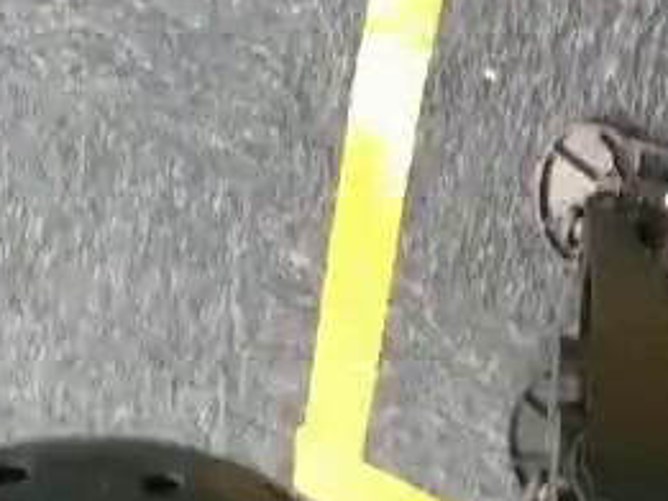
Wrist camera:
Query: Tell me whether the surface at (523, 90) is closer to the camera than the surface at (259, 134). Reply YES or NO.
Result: YES
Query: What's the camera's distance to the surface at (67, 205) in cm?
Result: 96.5 centimetres
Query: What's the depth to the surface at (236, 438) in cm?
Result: 92.0 centimetres
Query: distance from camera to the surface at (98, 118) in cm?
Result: 91.1 centimetres
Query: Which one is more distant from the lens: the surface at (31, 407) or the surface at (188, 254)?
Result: The surface at (31, 407)
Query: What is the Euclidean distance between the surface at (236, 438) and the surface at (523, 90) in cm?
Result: 40.6 centimetres
